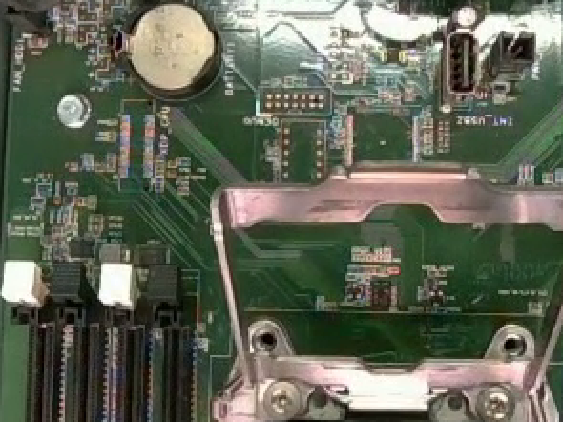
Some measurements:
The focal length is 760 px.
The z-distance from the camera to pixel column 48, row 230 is 18.0cm.
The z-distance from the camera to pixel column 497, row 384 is 16.2cm.
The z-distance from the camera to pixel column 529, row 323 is 16.6cm.
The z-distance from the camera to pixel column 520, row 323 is 16.7cm.
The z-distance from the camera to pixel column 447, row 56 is 16.4cm.
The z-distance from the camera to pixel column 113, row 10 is 18.3cm.
